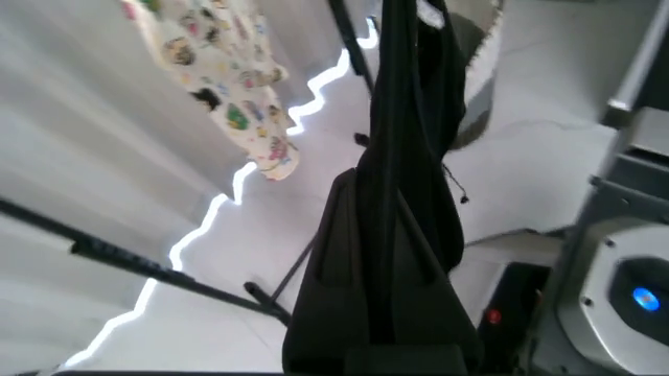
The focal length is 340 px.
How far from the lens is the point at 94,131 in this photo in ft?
3.373

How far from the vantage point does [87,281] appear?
1.197 metres

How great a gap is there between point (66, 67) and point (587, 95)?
1.646m

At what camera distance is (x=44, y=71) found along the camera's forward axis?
0.883 meters

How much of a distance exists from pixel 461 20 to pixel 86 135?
1237 mm

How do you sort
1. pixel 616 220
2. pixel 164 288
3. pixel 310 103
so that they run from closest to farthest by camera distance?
1. pixel 616 220
2. pixel 164 288
3. pixel 310 103

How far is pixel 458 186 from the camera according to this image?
1167 millimetres

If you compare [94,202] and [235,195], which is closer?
[94,202]

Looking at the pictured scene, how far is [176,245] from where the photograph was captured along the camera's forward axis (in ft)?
4.572

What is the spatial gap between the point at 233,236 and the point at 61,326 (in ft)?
2.203

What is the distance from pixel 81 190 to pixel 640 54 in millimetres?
1966

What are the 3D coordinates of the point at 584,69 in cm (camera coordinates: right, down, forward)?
(92.4, -44.2, 123.0)

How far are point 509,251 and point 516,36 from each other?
1.017 m

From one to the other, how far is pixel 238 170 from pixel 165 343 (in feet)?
2.353

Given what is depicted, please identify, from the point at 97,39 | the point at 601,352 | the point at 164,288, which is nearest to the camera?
the point at 601,352

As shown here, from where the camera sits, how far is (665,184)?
1.138 ft

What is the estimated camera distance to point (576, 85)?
120.9cm

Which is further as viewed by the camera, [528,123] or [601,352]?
[528,123]

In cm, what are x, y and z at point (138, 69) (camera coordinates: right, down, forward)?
(-60.1, -37.4, 104.3)

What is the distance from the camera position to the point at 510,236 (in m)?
0.832

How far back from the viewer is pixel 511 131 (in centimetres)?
120.2

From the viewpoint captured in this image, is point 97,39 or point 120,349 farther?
point 120,349

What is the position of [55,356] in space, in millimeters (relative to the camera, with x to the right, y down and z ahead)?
(-1016, 614, 1233)
